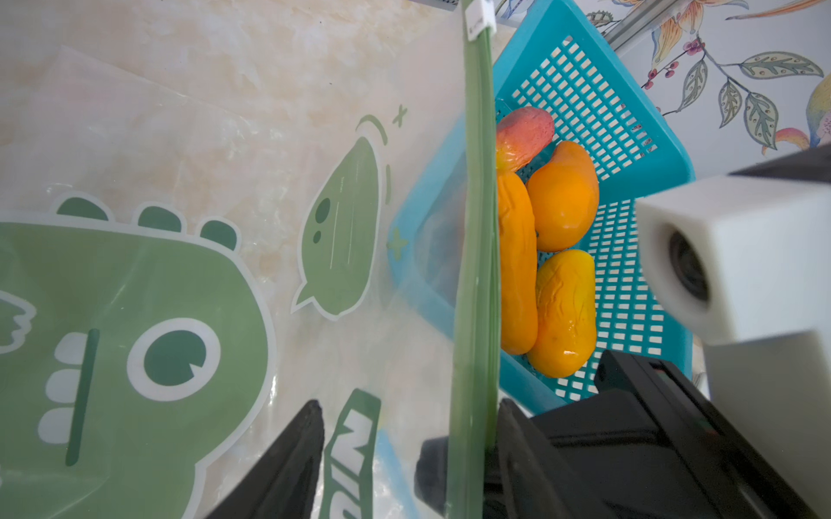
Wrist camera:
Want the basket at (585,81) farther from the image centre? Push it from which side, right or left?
left

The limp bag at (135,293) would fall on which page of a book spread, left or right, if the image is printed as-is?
left

